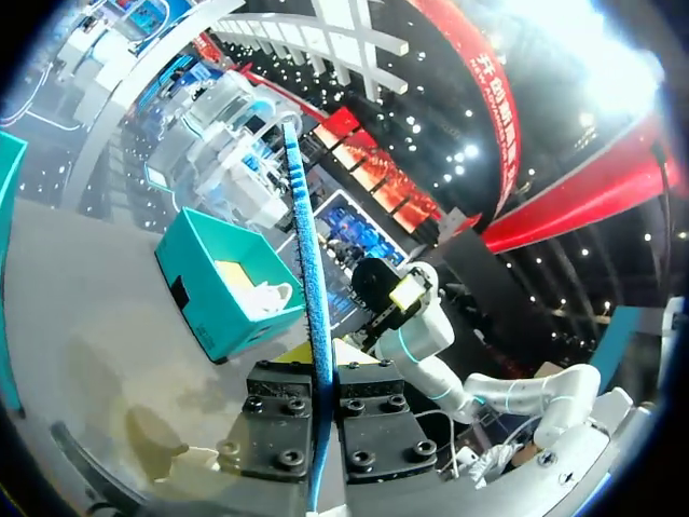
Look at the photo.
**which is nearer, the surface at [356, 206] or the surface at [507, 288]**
The surface at [507, 288].

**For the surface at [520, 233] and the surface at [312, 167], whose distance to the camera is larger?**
The surface at [312, 167].

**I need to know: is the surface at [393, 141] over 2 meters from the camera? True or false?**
True.

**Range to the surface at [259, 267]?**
0.74 meters.

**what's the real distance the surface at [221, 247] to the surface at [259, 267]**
0.16 meters.

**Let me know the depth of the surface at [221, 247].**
0.61 meters.

